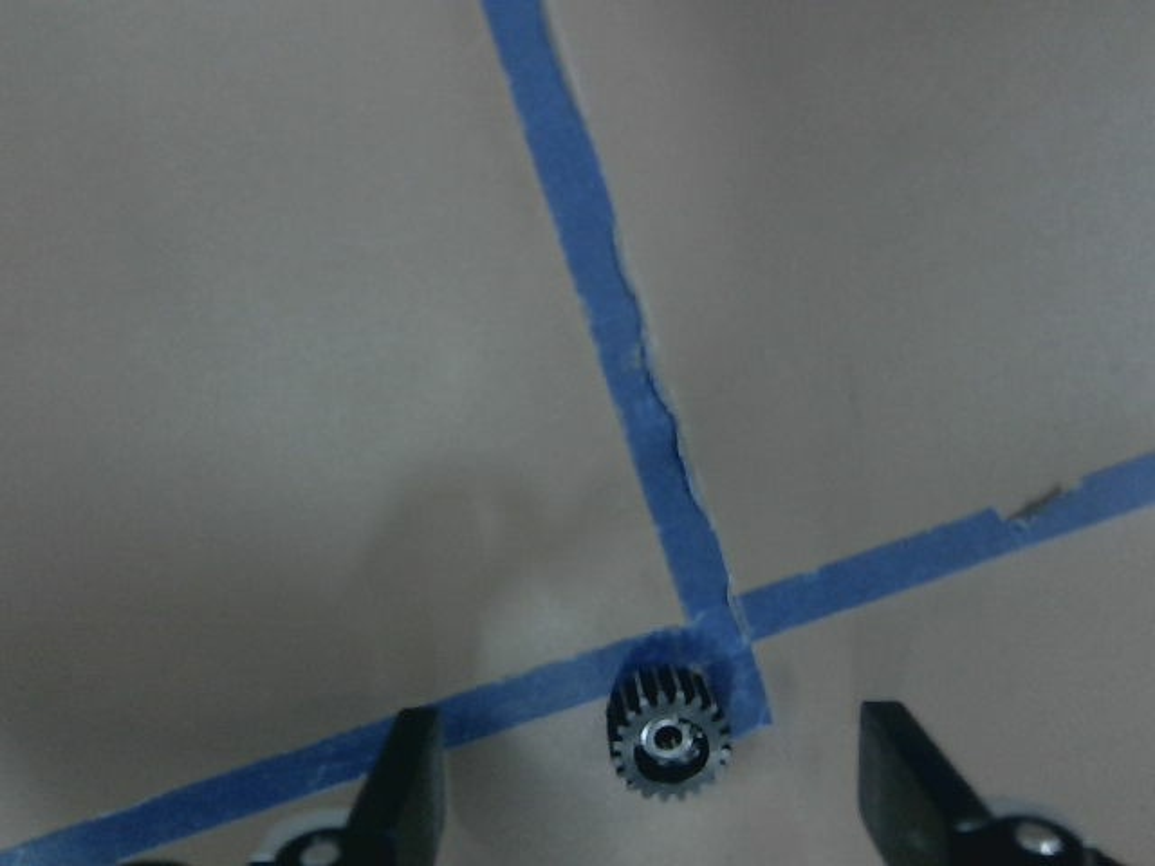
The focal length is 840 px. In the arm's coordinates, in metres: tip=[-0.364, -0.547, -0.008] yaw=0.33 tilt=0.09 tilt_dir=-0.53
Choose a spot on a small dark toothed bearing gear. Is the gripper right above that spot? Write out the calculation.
Small dark toothed bearing gear: at (668, 726)
Going straight down, the gripper lands at: (647, 736)
Error right in the image ≈ 0.002 m
Error up in the image ≈ 0.007 m
Image right, in the arm's axes = (cos(yaw), sin(yaw)) = (cos(0.33), sin(0.33)) = (0.946, 0.324)
Image up, in the arm's axes = (-sin(yaw), cos(yaw)) = (-0.324, 0.946)
Move = error right × image right + error up × image up = 0.002 × (0.946, 0.324) + 0.007 × (-0.324, 0.946) = (0.000, 0.007) m
Goal = tip + move = (-0.364, -0.547) + (0.000, 0.007) = (-0.364, -0.540) m
Length of the move = √(0.000² + 0.007²) = 0.007 m
Lined up (within 0.02 m)? 0.007 < 0.02, so yes
